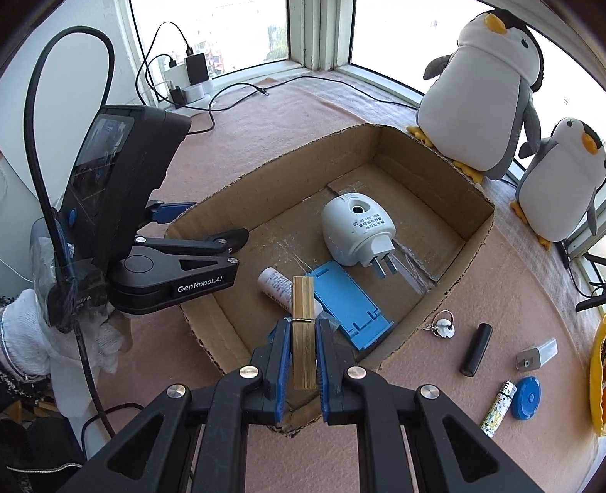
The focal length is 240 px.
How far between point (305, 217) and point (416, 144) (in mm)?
146

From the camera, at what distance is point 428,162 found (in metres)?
0.221

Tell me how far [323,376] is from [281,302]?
0.102 m

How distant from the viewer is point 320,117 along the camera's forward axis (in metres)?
0.355

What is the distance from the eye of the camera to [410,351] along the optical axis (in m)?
0.173

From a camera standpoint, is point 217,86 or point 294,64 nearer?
point 217,86

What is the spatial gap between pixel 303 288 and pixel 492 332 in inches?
8.17

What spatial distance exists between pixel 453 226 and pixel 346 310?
0.532ft

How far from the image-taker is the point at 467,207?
0.664 ft

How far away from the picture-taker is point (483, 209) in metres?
0.185

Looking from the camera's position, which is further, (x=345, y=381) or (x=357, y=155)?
(x=357, y=155)

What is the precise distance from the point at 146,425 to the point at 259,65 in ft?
2.193

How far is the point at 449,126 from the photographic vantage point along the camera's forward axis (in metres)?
0.275

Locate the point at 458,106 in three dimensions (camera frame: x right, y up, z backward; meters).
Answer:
(0.221, 0.208, -0.246)

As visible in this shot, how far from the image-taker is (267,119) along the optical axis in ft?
1.160

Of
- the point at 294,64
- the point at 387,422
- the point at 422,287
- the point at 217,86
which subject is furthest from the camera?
the point at 294,64

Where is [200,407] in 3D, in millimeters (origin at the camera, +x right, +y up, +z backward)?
(-34, -52, -60)

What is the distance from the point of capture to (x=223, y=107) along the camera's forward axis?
0.388 meters

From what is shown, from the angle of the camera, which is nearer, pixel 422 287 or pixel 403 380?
pixel 403 380

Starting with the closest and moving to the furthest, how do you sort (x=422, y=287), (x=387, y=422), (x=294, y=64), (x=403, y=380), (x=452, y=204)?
(x=387, y=422), (x=403, y=380), (x=422, y=287), (x=452, y=204), (x=294, y=64)

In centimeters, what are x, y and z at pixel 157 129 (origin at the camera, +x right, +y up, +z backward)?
(-6.3, 5.3, -8.2)

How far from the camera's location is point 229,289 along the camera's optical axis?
0.198 metres

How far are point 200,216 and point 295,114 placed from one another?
275 millimetres
